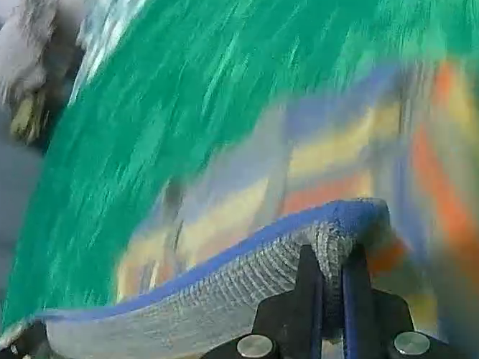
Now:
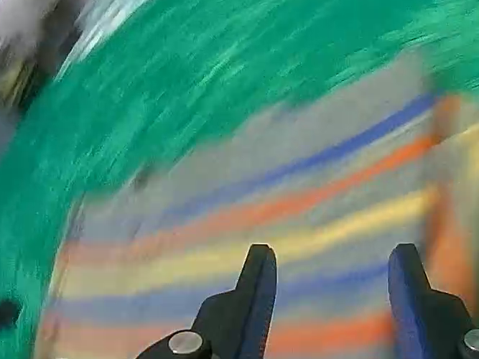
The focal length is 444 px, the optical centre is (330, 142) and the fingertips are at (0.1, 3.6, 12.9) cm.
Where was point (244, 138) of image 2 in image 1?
[261, 136]
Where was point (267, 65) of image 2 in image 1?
[270, 54]
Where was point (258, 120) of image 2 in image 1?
[272, 116]
